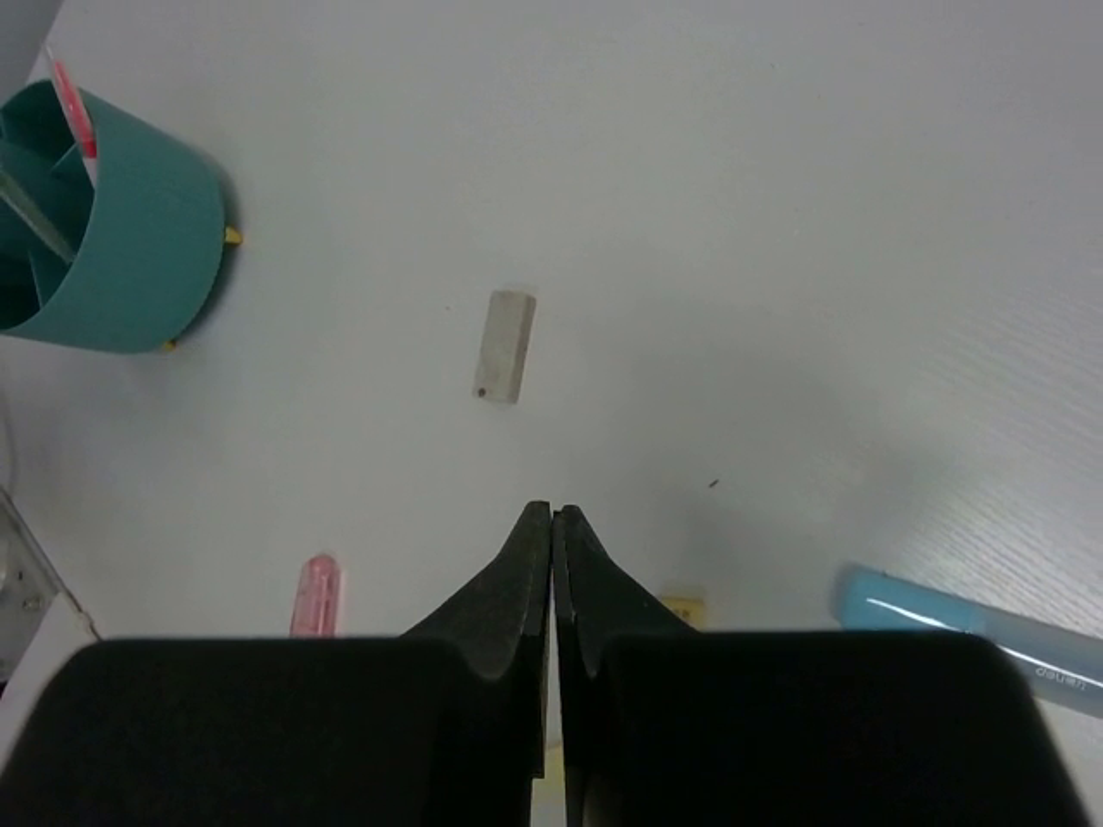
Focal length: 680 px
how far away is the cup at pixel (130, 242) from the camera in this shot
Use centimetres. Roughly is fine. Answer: 37 centimetres.
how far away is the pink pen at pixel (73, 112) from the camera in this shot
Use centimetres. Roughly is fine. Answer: 35 centimetres.
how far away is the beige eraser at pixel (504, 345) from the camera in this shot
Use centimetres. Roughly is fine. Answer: 33 centimetres.
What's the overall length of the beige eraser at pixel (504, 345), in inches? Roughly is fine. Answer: 2 inches.
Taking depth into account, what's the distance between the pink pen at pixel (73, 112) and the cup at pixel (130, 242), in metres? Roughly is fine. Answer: 0.07 metres.
